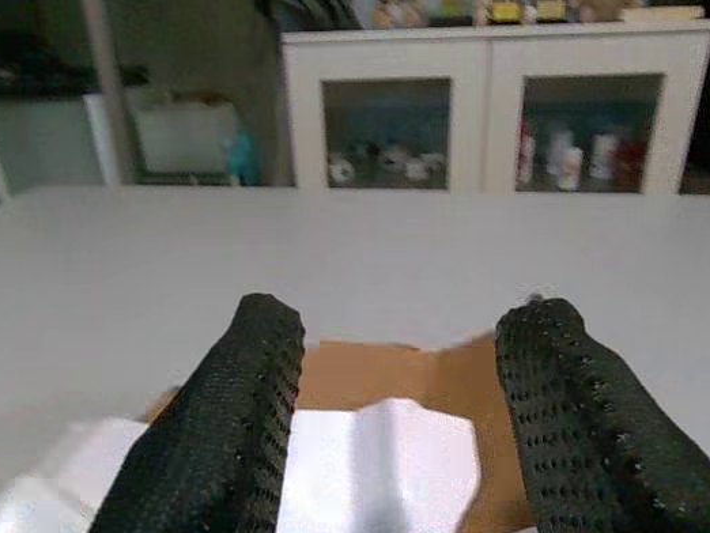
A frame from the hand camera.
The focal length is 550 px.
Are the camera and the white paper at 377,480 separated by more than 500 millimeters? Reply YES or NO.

NO.

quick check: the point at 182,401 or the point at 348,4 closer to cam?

point at 182,401

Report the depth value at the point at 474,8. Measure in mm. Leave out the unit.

1158

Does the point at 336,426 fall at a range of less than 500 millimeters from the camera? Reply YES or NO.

YES.

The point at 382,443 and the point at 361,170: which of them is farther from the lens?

point at 361,170

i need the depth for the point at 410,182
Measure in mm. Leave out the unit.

1099

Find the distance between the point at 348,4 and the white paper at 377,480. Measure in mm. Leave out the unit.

1228

